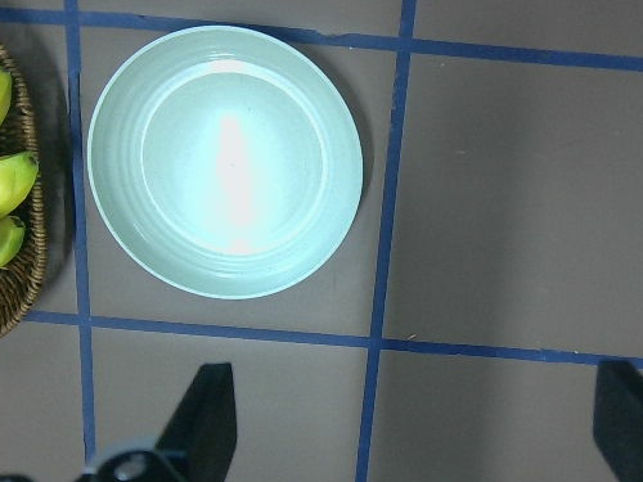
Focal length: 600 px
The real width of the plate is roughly 8 inches.
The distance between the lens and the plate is 17 inches.
